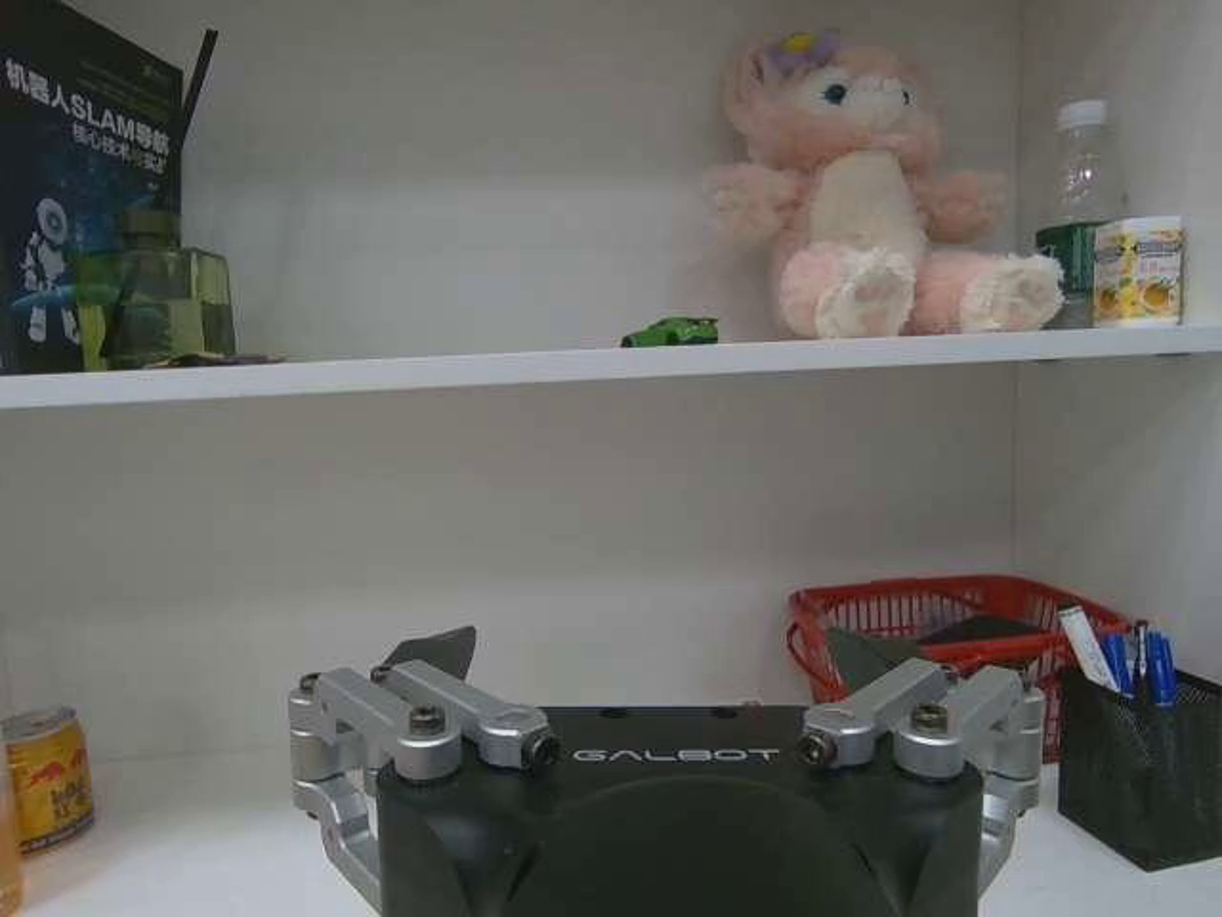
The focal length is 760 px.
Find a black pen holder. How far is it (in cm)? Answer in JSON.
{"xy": [1140, 767], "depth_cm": 48.6}
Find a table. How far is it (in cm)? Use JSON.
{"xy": [174, 870], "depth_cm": 53.3}
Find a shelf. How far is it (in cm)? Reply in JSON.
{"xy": [480, 365], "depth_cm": 45.4}
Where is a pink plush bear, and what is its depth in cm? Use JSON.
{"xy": [863, 191], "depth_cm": 59.3}
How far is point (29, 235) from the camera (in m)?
0.492
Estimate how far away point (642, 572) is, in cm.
72.9
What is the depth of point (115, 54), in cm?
56.3
